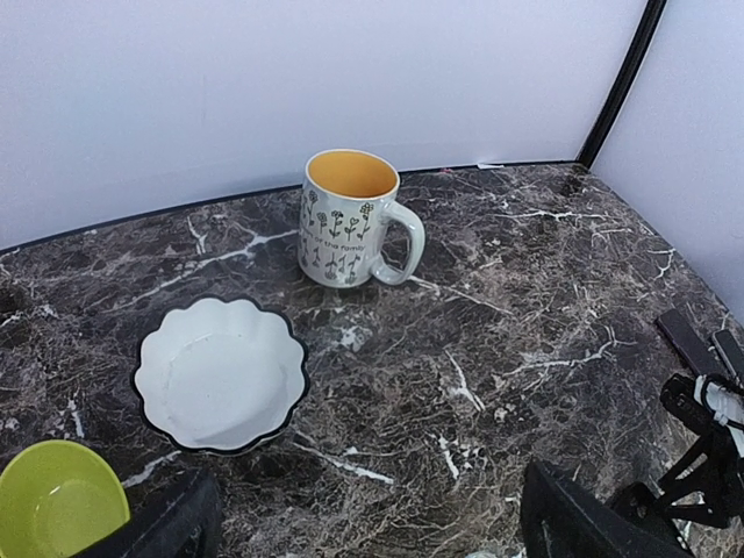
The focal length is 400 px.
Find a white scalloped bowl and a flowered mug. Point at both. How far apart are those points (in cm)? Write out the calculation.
White scalloped bowl: pixel (221, 373), depth ≈ 31.7 cm
Flowered mug: pixel (349, 219), depth ≈ 34.2 cm
Offset in the image plane ≈ 17.0 cm
Depth offset = 34.2 - 31.7 = 2.5 cm
Total distance = √(offset in the image plane² + depth offset²) = √(17.0² + 2.5²) = 17.2 cm
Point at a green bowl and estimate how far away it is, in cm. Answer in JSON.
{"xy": [57, 506], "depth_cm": 20.2}
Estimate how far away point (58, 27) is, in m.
0.261
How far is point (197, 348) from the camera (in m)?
0.325
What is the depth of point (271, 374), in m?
0.320
